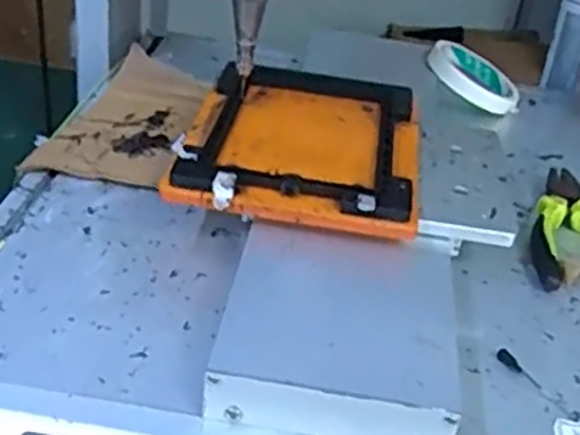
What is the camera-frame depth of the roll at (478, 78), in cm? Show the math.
Edges: (430, 49), (516, 107)
Actual size parallel to the image plane ≈ 9.8 cm
Apparent size = √((516 − 430)² + (107 − 49)²) = 104 px
Focal length ≈ 820 px
Depth = focal length × actual size ÷ apparent size = 820 × 9.8 ÷ 104 = 77.3 cm
